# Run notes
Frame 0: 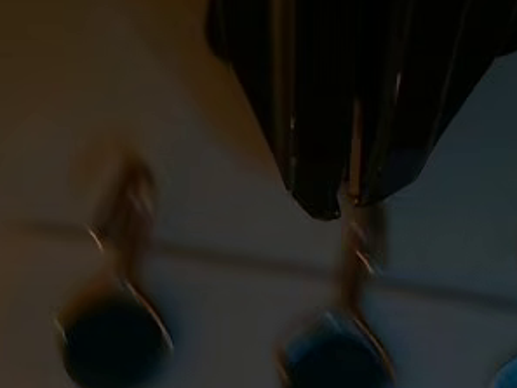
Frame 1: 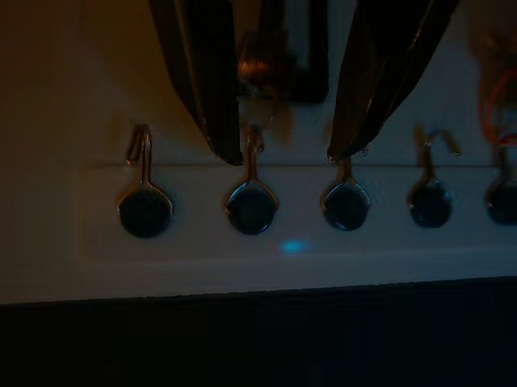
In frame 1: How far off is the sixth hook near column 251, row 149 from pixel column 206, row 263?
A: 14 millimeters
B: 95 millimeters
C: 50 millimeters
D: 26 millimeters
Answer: C
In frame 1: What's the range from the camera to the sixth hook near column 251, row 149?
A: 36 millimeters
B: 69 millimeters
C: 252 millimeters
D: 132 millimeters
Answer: D
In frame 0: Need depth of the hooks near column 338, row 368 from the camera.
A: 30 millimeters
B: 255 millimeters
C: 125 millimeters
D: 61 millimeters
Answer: C
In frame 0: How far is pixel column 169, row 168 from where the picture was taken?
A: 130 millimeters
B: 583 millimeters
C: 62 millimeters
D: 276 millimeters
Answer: A
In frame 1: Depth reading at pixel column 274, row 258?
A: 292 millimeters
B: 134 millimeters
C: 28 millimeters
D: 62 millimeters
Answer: B
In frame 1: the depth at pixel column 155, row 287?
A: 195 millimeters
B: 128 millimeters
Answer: B
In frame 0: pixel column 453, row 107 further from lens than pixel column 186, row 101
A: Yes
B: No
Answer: B
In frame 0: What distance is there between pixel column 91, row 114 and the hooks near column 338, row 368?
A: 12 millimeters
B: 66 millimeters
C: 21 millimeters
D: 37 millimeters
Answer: B
